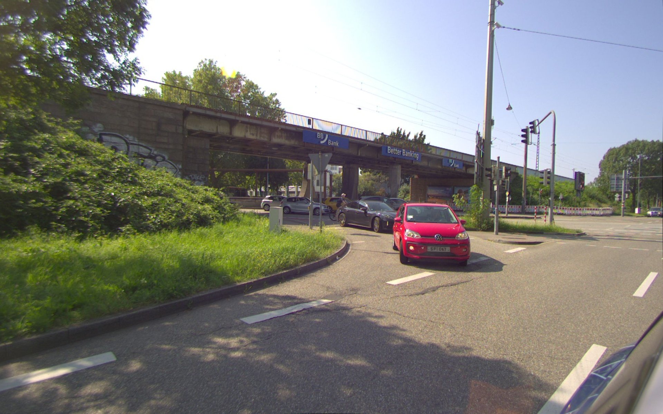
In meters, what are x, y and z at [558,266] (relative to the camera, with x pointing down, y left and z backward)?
(1.43, -5.41, -8.03)

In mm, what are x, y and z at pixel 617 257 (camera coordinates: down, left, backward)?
(1431, -7919, -9336)

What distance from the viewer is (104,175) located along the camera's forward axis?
444 inches

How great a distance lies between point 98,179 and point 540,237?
1639 cm

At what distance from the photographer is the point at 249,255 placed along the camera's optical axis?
268 inches

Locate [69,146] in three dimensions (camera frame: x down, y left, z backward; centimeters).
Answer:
(-192, 903, -1202)

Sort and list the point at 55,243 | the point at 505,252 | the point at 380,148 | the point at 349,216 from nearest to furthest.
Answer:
the point at 55,243
the point at 505,252
the point at 349,216
the point at 380,148

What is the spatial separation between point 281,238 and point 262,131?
57.4 ft

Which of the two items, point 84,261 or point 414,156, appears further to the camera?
point 414,156

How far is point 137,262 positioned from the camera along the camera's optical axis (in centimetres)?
572

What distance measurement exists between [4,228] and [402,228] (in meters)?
9.03

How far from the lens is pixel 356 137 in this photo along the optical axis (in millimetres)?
30118

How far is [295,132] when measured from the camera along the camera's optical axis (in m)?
27.2

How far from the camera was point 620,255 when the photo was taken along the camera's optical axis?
9577mm

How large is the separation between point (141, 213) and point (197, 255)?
3907 mm

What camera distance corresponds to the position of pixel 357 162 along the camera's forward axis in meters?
42.7

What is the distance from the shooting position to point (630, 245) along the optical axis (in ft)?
39.2

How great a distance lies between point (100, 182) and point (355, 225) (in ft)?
39.2

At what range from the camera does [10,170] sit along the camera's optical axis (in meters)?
9.50

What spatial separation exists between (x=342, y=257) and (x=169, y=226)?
4880mm

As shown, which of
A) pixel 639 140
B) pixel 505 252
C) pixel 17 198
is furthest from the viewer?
pixel 639 140

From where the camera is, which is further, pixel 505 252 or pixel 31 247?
pixel 505 252

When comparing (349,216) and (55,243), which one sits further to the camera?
(349,216)
